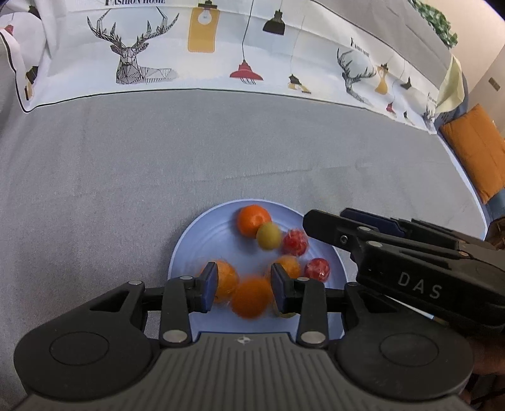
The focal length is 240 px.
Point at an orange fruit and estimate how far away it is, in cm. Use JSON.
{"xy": [253, 216], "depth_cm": 25.5}
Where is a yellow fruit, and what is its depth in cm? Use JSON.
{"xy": [269, 236], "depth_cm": 24.7}
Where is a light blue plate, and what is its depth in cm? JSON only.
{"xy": [213, 237], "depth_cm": 25.1}
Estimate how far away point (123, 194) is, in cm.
24.9
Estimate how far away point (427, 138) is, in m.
0.76
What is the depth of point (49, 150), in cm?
23.5
